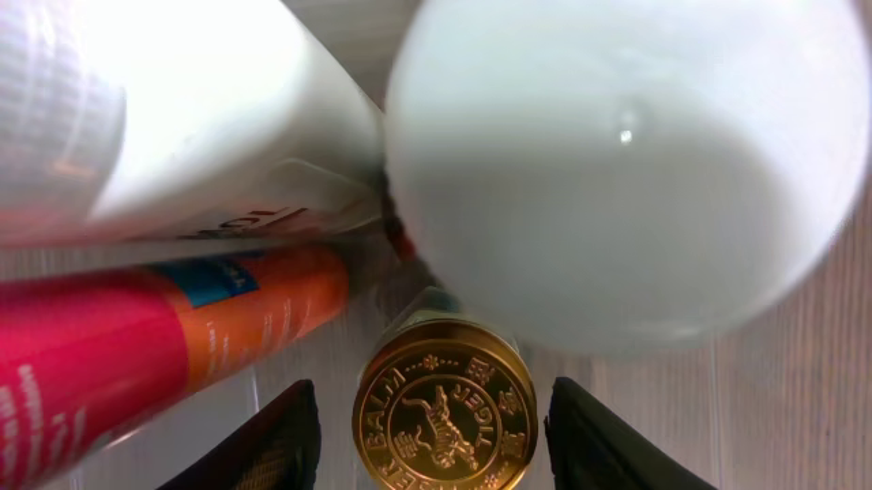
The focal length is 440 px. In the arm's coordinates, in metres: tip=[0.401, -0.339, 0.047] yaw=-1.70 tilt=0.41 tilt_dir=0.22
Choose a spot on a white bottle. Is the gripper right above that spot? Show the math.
White bottle: pixel (192, 123)
Going straight down, the gripper lands at: (433, 402)
Gap right in the image ≈ -0.021 m
Gap up in the image ≈ 0.051 m
Image right, in the arm's axes = (cos(yaw), sin(yaw)) = (cos(-1.70), sin(-1.70)) = (-0.129, -0.992)
Image up, in the arm's axes = (-sin(yaw), cos(yaw)) = (0.992, -0.129)
Move = gap right × image right + gap up × image up = -0.021 × (-0.129, -0.992) + 0.051 × (0.992, -0.129) = (0.053, 0.014) m
Goal = tip + move = (0.401, -0.339) + (0.053, 0.014) = (0.454, -0.325) m
Length of the move = √(0.053² + 0.014²) = 0.055 m
Lined up (within 0.02 m)? 0.055 ≥ 0.02, so no
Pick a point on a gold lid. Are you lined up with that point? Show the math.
Gold lid: pixel (446, 419)
Going straight down, the gripper lands at: (433, 402)
Gap right in the image ≈ 0.003 m
Gap up in the image ≈ -0.001 m
Image right, in the arm's axes = (cos(yaw), sin(yaw)) = (cos(-1.70), sin(-1.70)) = (-0.129, -0.992)
Image up, in the arm's axes = (-sin(yaw), cos(yaw)) = (0.992, -0.129)
Move = gap right × image right + gap up × image up = 0.003 × (-0.129, -0.992) + (-0.001) × (0.992, -0.129) = (-0.001, -0.003) m
Goal = tip + move = (0.401, -0.339) + (-0.001, -0.003) = (0.400, -0.342) m
Length of the move = √((-0.001)² + (-0.003)²) = 0.003 m
Lined up (within 0.02 m)? 0.003 < 0.02, so yes
